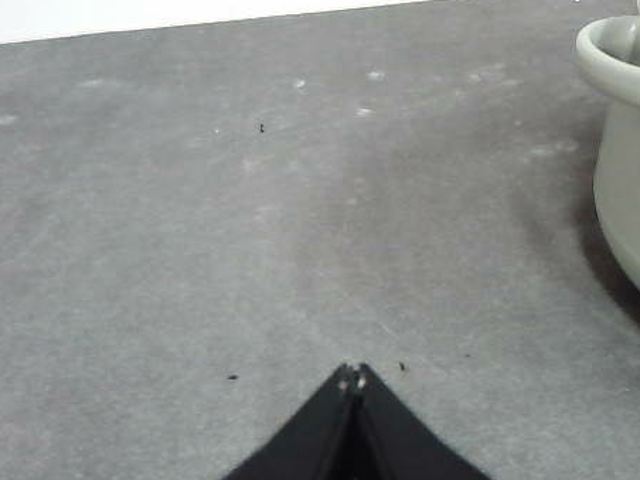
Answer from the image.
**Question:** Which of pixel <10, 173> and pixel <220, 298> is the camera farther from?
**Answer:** pixel <10, 173>

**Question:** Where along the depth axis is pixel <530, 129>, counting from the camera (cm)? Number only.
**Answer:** 43.4

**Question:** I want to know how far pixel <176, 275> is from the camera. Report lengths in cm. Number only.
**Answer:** 33.7

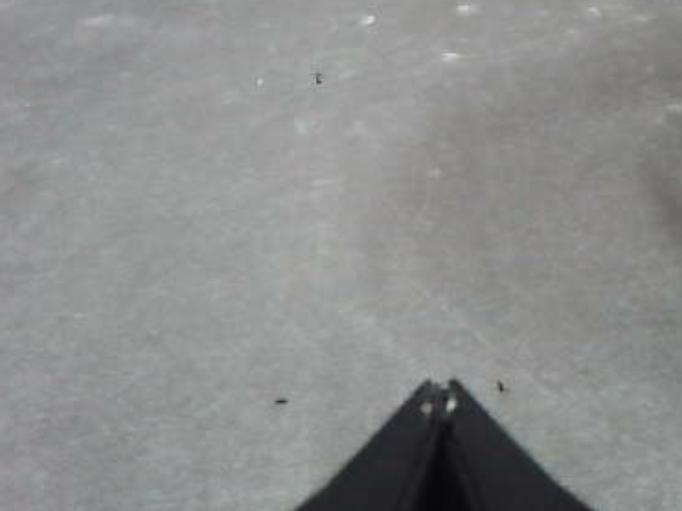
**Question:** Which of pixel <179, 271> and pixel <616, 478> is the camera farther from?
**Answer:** pixel <179, 271>

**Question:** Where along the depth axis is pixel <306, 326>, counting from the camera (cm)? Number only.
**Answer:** 30.5

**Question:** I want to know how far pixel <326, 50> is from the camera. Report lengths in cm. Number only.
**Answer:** 50.5

